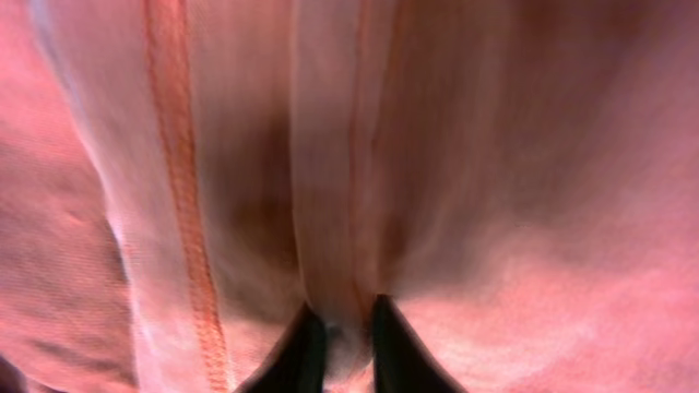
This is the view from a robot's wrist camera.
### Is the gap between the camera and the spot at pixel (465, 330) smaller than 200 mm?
Yep.

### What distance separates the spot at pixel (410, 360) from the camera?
About 6.1 cm from the camera.

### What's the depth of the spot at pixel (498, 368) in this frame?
Roughly 10.7 cm.

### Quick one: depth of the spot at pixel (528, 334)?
Roughly 10.5 cm.

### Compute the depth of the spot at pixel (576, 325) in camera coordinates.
Estimated at 10.6 cm.

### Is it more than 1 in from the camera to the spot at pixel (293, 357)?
Yep.

